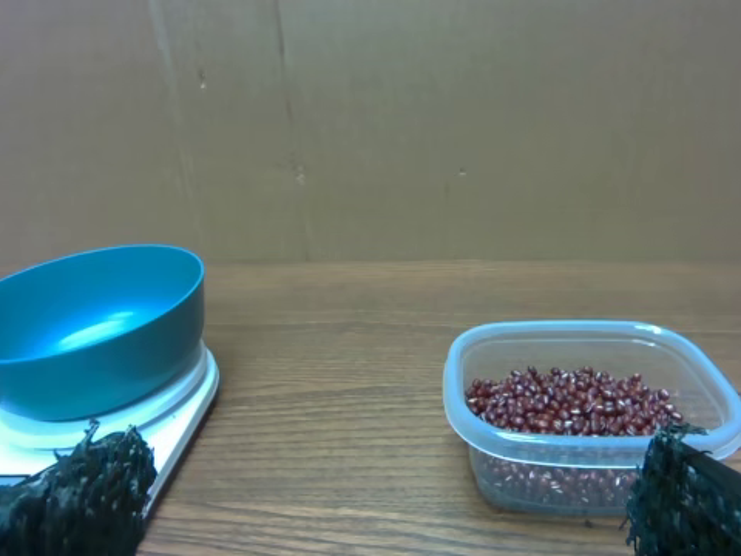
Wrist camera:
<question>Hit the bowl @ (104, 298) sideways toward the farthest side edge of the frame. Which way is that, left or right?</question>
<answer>right</answer>
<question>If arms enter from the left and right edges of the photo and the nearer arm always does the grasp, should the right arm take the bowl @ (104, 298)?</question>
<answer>no</answer>
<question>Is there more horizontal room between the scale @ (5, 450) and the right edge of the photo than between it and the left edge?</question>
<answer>yes</answer>
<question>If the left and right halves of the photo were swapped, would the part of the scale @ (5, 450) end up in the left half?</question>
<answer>no</answer>
